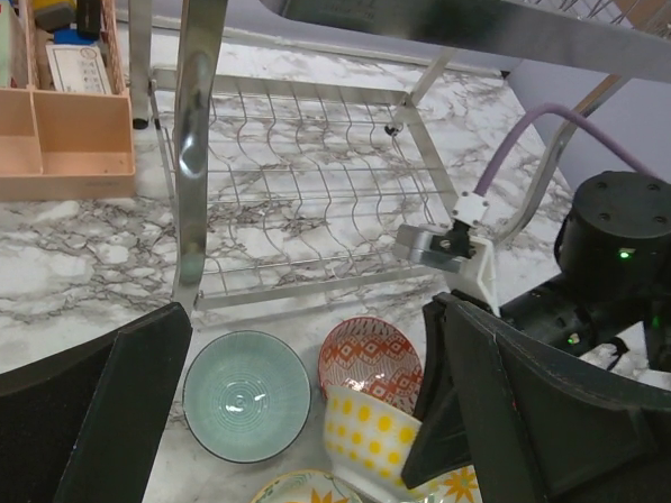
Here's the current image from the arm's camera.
Find the depth of the surface at (x=359, y=363). Use millimeters. Answer: 492 mm
Find the depth of the surface at (x=572, y=341). Use millimeters. Answer: 290 mm
Find the depth of the surface at (x=646, y=243). Use millimeters. Answer: 239 mm
